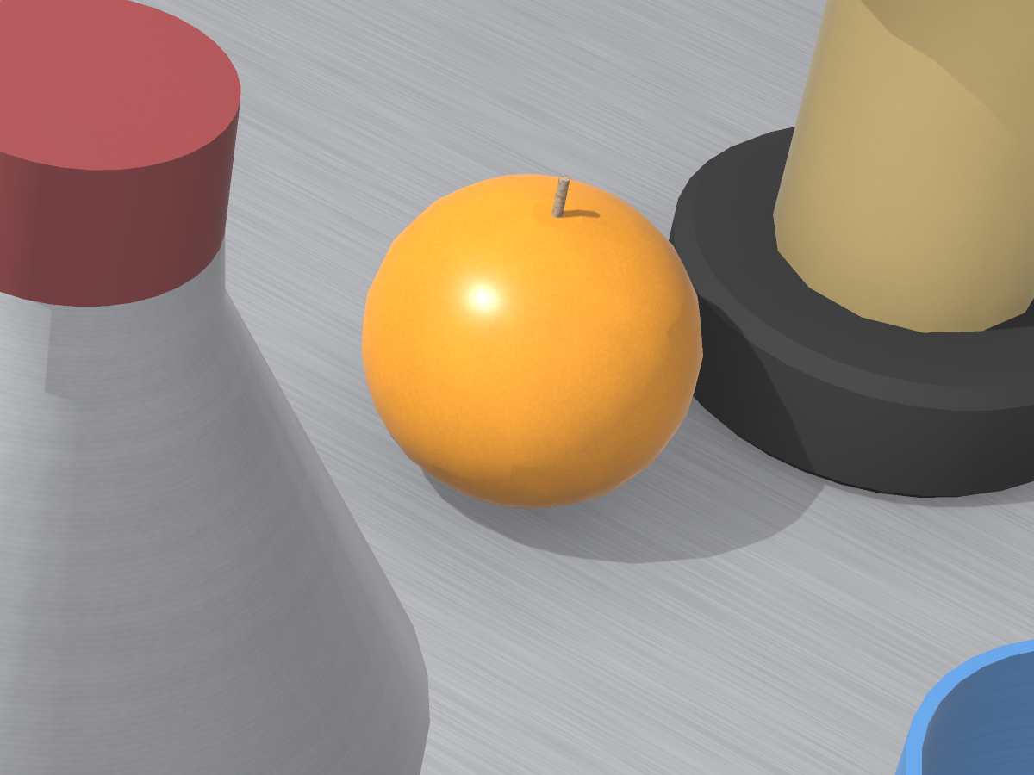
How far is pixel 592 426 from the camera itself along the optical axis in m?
0.701

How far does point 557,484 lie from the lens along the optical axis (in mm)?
711

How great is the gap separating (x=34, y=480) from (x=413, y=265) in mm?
407

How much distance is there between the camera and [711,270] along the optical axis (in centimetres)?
76.8

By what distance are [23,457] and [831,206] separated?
468mm

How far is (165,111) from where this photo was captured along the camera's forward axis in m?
0.297

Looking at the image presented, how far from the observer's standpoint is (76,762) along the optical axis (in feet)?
1.019

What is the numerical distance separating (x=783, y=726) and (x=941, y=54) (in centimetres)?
15.6

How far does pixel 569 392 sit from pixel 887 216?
99 mm

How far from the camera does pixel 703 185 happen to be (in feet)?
2.611

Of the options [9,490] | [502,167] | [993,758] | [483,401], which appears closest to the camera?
[9,490]

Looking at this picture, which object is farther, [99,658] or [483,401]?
[483,401]

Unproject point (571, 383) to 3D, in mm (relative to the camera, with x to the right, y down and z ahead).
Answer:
(12, -1, 695)

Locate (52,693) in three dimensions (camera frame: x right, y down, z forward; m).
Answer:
(-0.045, 0.030, 0.309)

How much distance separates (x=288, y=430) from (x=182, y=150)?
0.044 m

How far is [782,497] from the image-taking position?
2.492ft

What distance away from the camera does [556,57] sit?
2.945 ft

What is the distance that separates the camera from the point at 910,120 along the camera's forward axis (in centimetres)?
72.8

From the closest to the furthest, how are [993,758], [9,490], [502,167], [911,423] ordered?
[9,490]
[993,758]
[911,423]
[502,167]

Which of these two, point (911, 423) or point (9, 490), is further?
point (911, 423)

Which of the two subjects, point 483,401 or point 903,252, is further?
point 903,252

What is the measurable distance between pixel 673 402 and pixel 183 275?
41.7cm

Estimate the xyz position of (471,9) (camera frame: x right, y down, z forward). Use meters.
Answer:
(-0.013, -0.110, 0.911)
